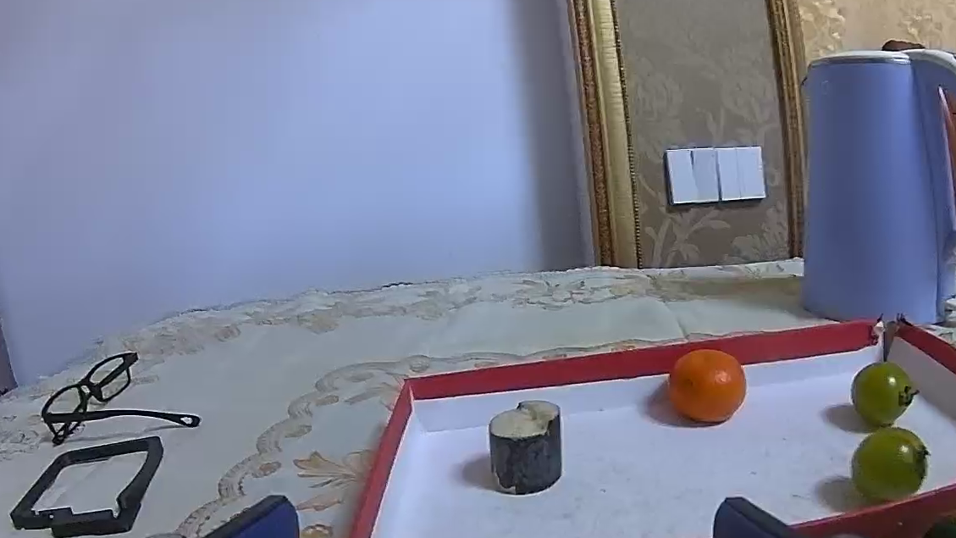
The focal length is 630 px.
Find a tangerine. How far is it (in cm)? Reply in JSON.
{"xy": [705, 387], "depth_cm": 32.8}
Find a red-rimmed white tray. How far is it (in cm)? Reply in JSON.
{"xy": [668, 483], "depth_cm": 28.5}
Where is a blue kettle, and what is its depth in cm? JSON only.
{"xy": [885, 241], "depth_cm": 44.5}
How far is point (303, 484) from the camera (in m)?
0.323
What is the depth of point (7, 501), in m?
0.314
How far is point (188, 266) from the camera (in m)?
1.043
